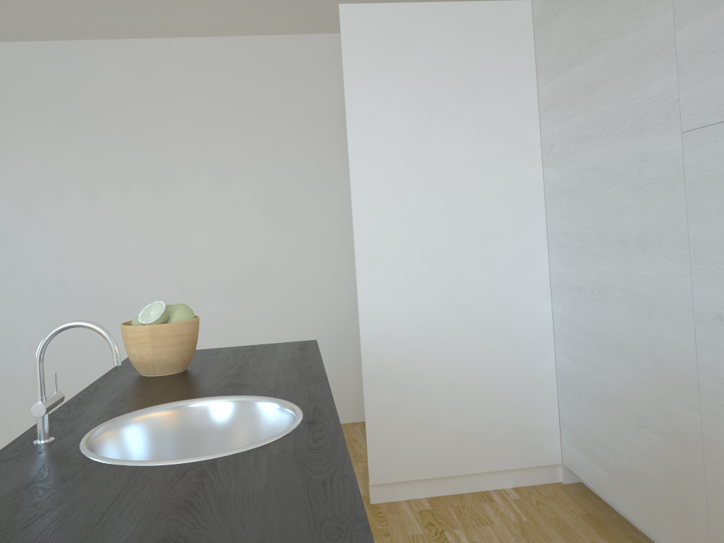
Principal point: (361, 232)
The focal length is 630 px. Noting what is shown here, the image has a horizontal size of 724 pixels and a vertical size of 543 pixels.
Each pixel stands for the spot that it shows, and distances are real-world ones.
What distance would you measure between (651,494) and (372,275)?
4.73 feet

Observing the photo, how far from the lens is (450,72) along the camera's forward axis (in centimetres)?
305

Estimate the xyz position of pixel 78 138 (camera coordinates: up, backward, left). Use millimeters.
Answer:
(617, -4146, 1881)

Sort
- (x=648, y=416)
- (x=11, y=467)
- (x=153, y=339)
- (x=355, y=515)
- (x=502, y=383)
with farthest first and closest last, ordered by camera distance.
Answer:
1. (x=502, y=383)
2. (x=648, y=416)
3. (x=153, y=339)
4. (x=11, y=467)
5. (x=355, y=515)

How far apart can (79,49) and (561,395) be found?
3657 millimetres

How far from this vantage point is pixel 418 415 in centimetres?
301

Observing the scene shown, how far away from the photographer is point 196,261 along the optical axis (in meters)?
4.22

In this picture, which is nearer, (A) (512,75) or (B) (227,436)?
(B) (227,436)

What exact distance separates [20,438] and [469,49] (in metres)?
2.57

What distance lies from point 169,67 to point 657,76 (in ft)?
10.4

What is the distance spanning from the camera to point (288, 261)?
4.29m

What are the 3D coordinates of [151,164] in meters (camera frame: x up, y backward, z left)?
(0.45, -4.20, 1.41)

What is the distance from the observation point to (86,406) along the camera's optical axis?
1.37 m

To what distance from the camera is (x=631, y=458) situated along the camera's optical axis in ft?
8.02

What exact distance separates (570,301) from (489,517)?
1.03 metres

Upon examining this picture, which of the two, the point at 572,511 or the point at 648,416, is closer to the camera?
the point at 648,416

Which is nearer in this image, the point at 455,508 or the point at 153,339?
the point at 153,339

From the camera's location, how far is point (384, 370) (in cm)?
299

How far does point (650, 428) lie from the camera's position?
229 cm

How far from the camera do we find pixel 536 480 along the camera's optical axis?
3.10 metres

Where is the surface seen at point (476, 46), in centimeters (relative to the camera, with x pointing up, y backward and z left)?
(91, -307, -56)

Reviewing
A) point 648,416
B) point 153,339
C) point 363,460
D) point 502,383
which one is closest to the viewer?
point 153,339

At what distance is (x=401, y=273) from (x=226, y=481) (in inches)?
85.0
